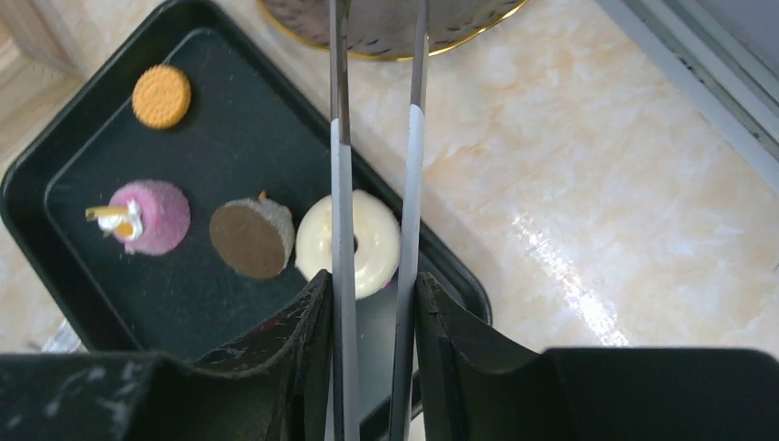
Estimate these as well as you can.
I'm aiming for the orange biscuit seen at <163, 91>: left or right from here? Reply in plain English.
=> In this image, the orange biscuit seen at <163, 91> sits on the gripper's left.
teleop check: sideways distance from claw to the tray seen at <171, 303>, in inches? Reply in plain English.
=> The horizontal offset in the image from the tool tip to the tray seen at <171, 303> is 6.5 in left.
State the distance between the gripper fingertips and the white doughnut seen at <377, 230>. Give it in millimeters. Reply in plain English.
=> Right now, the white doughnut seen at <377, 230> is 97 mm from the gripper tips.
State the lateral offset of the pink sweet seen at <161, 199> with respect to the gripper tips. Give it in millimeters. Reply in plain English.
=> The left/right gap between the gripper fingers and the pink sweet seen at <161, 199> measures 161 mm left.
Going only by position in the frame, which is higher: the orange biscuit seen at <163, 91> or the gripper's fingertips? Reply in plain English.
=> In the frame, the orange biscuit seen at <163, 91> appears higher than the gripper's fingertips.
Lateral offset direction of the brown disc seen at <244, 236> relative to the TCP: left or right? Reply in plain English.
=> Measured against the claw, the brown disc seen at <244, 236> lies left.
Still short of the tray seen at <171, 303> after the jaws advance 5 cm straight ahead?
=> yes
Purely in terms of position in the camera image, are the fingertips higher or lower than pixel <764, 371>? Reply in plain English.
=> In the camera image, the fingertips appear higher than pixel <764, 371>.
